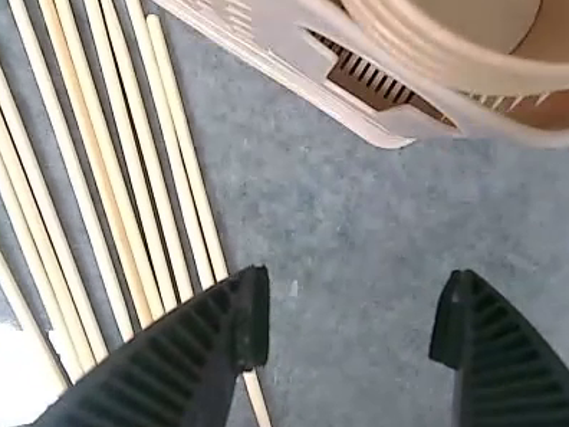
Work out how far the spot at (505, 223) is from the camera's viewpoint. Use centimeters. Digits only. 28.9
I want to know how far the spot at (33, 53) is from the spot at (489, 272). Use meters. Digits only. 0.219
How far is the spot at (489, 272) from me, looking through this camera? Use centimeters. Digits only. 29.0
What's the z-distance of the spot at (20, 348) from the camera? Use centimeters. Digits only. 28.6
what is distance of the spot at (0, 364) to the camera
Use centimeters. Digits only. 28.7
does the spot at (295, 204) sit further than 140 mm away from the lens Yes
